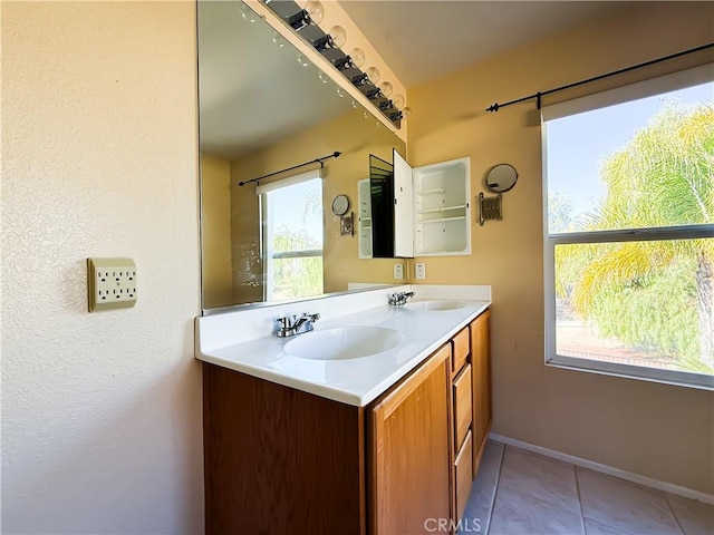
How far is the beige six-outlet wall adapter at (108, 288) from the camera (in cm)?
66.5
